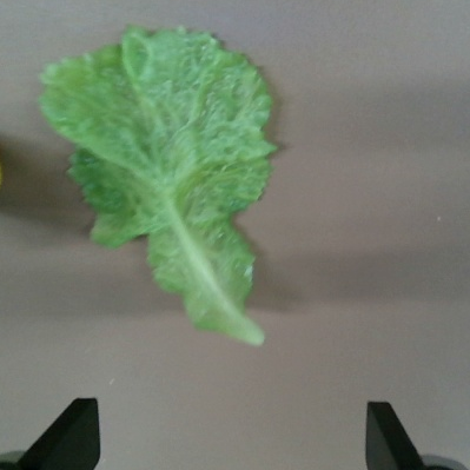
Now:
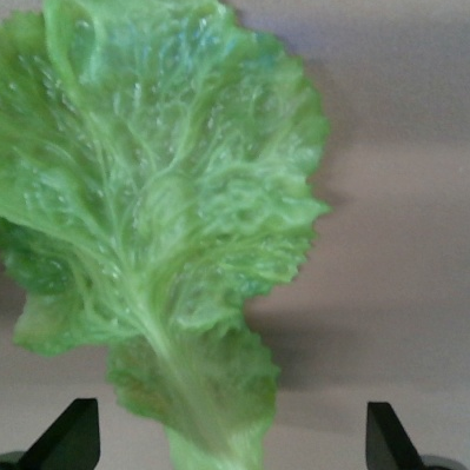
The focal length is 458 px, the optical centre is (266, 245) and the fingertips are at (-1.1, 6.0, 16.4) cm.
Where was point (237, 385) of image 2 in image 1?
[226, 263]
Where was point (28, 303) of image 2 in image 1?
[98, 219]
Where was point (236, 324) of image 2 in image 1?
[225, 227]
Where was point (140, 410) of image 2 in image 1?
[168, 282]
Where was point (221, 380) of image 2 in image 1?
[216, 259]
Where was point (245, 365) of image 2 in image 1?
[231, 252]
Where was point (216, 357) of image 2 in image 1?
[213, 247]
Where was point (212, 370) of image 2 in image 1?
[211, 254]
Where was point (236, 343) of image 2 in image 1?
[225, 239]
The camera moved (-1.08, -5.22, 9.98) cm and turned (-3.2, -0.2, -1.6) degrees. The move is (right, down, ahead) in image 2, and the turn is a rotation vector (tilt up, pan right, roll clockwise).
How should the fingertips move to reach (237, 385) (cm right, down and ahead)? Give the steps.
Match in image 1: (226, 263)
Lens distortion: small
Without the rotation = (226, 263) rotated by (3.2, 0.2, 1.6) degrees = (228, 236)
Disparity in y = 236 - 385 = -149 px
Pixels from centre = 236 - 245 = -9 px
Depth = (focal length * move down - pixels from centre * move ahead) / disparity = (458 * (-5.22) - (-9) * 9.98) / (-149) = (-2390.76 - (-89.82)) / (-149) = -2300.94 / (-149) = 15.4 cm
Right of the camera = (x - centre x) * depth / focal length = (237 - 266) * 15.4 / 458 = -1.0 cm
Down from the camera = (y - centre y) * depth / focal length = (385 - 245) * 15.4 / 458 = 4.7 cm
Offset = (right, down, depth) - fingertips = (-1.0, 4.7, 15.4) - (-1.1, 6.0, 16.4) = (0.1, -1.3, -1.0) cm
Would the fingertips close on that exact spot? maybe
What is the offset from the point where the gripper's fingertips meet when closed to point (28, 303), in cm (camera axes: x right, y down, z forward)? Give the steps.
Match in image 1: (98, 219)
Lens distortion: small
Without the rotation = (98, 219) rotated by (3.2, 0.2, 1.6) degrees = (100, 189)
Disparity in y = 189 - 303 = -114 px
Pixels from centre = 189 - 245 = -56 px
Depth = (focal length * move down - pixels from centre * move ahead) / disparity = (458 * (-5.22) - (-56) * 9.98) / (-114) = (-2390.76 - (-558.88)) / (-114) = -1831.88 / (-114) = 16.1 cm
Right of the camera = (x - centre x) * depth / focal length = (28 - 266) * 16.1 / 458 = -8.4 cm
Down from the camera = (y - centre y) * depth / focal length = (303 - 245) * 16.1 / 458 = 2.0 cm
Offset = (right, down, depth) - fingertips = (-8.4, 2.0, 16.1) - (-1.1, 6.0, 16.4) = (-7.3, -4.0, -0.3) cm
Would the fingertips close on that exact spot? no
